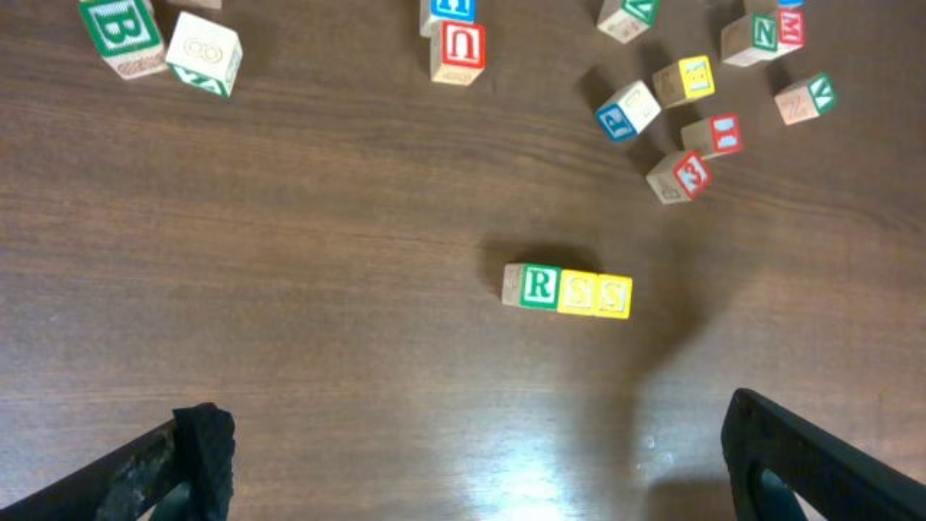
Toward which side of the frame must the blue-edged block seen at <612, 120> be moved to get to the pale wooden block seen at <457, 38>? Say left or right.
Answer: left
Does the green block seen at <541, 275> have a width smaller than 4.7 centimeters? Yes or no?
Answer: Yes.
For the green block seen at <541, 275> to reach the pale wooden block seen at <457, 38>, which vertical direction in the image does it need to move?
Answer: up
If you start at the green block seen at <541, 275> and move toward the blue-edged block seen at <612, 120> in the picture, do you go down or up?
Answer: up
